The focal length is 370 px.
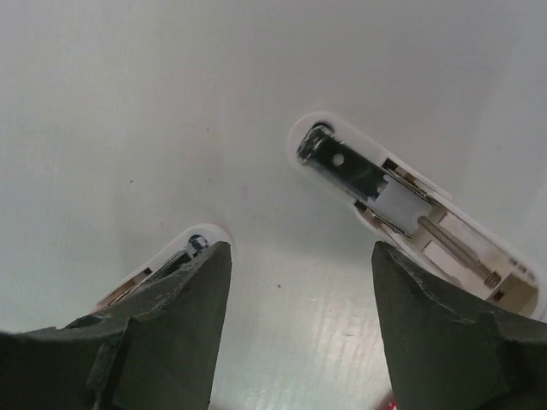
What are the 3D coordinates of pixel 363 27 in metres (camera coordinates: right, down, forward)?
(0.036, -0.070, 0.143)

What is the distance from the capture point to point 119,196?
0.186m

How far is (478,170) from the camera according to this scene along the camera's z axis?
0.141 m

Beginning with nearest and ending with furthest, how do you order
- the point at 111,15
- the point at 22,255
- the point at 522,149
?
the point at 522,149, the point at 111,15, the point at 22,255

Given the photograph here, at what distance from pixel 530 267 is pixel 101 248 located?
0.649ft

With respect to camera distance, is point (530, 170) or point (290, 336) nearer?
point (530, 170)

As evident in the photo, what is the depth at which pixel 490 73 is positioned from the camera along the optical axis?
5.27 inches

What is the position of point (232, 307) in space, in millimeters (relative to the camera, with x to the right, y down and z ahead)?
(-20, 50, 181)

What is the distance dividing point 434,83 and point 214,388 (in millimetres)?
177

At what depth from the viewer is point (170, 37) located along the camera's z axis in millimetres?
164

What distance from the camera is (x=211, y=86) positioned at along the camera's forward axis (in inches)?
6.44

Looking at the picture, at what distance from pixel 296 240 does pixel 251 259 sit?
0.024m

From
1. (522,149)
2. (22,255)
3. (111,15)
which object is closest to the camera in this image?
(522,149)

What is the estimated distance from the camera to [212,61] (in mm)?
161

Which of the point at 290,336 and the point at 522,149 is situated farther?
the point at 290,336

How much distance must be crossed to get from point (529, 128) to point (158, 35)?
0.519ft

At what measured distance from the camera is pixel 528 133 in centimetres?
13.4

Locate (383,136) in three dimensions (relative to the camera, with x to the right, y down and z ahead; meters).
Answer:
(0.045, -0.028, 0.148)

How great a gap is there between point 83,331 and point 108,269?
13.8cm

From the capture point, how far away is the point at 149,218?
0.184 metres

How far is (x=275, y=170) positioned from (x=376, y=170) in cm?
4.5

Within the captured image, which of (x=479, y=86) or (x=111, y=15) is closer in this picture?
(x=479, y=86)

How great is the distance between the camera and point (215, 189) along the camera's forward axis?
17.2 cm
